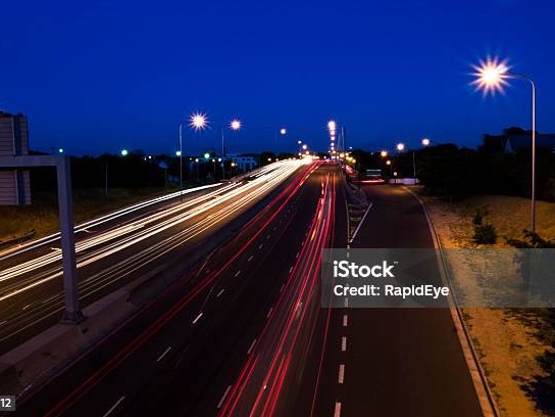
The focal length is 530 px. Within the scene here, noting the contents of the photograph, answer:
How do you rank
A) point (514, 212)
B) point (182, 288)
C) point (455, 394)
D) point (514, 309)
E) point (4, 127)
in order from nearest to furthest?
point (455, 394) < point (4, 127) < point (514, 309) < point (182, 288) < point (514, 212)

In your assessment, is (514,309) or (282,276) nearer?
(514,309)

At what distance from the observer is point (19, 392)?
15.8 metres

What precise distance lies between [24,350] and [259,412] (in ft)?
27.7

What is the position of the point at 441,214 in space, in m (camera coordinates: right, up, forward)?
(16.14, -0.56, 52.24)

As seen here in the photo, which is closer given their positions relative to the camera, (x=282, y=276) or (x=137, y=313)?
(x=137, y=313)

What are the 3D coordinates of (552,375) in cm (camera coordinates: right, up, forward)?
(701, -426, 1358)

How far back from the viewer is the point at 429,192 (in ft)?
233

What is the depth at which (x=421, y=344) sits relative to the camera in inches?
760

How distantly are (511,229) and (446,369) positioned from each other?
2741 centimetres

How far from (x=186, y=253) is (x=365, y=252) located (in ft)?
39.6

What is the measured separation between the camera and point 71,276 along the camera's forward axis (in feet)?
66.2

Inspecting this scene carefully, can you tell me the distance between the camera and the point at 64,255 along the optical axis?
20265mm

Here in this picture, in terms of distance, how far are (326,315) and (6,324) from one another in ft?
45.3

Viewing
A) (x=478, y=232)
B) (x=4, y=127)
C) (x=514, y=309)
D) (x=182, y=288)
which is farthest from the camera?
(x=478, y=232)

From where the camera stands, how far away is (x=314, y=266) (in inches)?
1265

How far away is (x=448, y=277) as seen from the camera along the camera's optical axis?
1125 inches

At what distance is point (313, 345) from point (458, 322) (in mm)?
6626

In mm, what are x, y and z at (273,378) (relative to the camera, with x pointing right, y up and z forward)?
(-114, -5324, 16470)

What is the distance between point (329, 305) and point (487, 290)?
8.07m

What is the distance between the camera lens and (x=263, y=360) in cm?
1793

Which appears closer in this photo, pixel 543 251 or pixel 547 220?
pixel 543 251

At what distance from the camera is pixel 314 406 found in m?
14.6
